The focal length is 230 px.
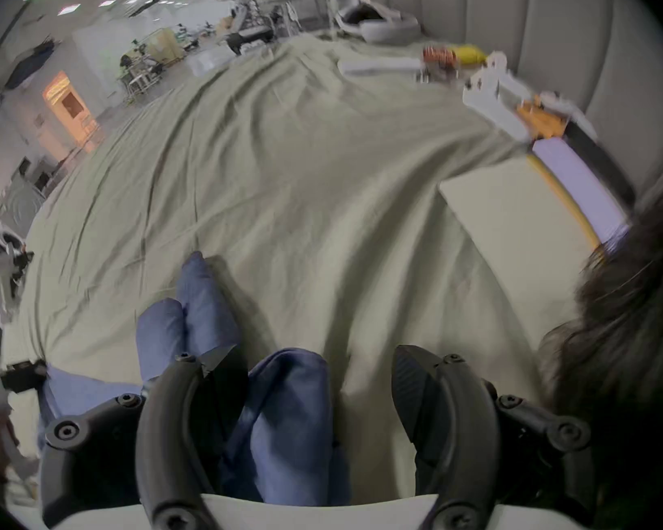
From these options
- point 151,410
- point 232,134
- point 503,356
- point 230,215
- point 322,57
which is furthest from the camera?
point 322,57

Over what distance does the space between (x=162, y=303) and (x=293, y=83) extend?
0.36m

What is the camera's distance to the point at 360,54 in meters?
0.32

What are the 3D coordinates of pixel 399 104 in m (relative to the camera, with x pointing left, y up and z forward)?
(-0.084, 0.190, 0.226)

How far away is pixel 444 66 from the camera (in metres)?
0.26

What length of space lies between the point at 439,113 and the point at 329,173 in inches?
6.41

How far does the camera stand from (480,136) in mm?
190

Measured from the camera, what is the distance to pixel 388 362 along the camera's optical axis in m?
0.12

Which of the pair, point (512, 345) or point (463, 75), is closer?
point (512, 345)

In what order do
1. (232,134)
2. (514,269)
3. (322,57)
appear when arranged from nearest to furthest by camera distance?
(514,269) → (232,134) → (322,57)

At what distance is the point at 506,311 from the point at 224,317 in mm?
185

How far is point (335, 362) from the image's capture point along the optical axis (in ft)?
0.41

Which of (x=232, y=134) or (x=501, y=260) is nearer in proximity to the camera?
(x=501, y=260)

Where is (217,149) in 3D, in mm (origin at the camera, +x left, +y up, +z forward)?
(135, 138, 231)

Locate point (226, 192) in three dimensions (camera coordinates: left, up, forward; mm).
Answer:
(99, 68, 195)

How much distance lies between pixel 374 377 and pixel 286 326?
2.33 inches

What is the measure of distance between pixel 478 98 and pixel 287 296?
313 millimetres

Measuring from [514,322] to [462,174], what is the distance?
12.6cm

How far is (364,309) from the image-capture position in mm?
135

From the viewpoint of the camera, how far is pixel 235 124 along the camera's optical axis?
9.87 inches

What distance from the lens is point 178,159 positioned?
0.790 ft

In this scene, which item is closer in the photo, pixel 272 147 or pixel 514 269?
pixel 514 269

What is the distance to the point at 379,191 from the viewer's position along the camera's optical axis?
168mm
